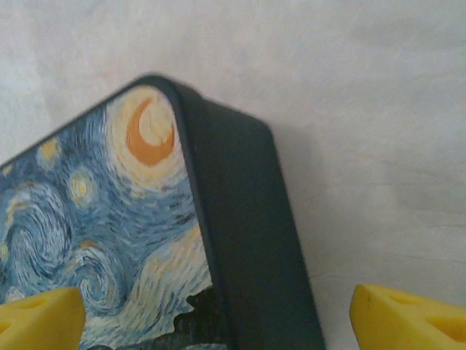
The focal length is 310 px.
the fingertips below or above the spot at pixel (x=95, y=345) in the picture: above
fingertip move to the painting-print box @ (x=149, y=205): left: 2.0 cm, up: 2.6 cm and forward: 1.3 cm
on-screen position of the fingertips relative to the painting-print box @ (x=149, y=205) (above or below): below
